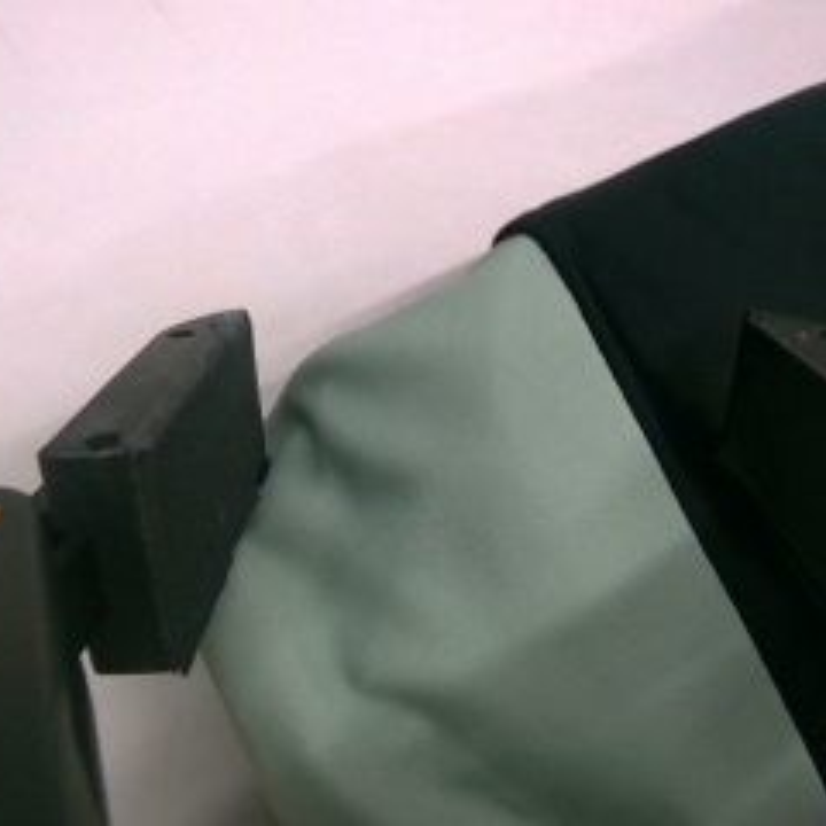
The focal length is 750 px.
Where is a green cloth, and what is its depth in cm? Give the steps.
Pixel: (480, 655)
Edge pixels: (248, 751), (684, 523)
Size in the image = √((684 − 248)² + (751 − 523)²) = 492 px
True size ≈ 7.0 cm
Distance = focal length × true size ÷ size in the image = 750 × 7.0 ÷ 492 = 10.7 cm
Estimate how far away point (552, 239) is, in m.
0.138
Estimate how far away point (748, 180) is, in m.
0.163
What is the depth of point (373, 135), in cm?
15.7
